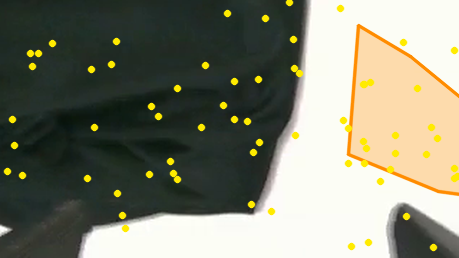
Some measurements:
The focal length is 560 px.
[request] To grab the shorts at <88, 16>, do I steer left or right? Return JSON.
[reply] {"estimate": "left"}
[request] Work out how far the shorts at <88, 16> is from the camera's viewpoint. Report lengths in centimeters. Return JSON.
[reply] {"estimate_cm": 37.2}
